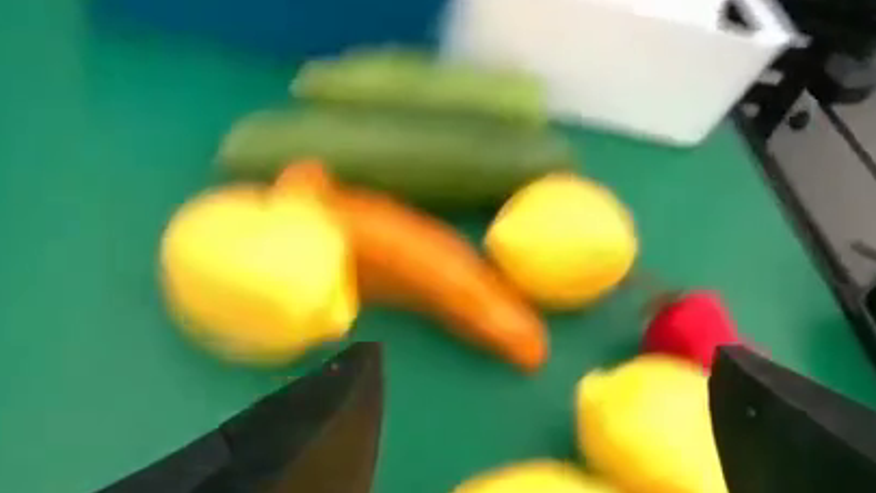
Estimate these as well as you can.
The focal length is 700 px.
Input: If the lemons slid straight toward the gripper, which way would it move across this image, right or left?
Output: right
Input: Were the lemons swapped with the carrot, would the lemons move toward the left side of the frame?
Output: no
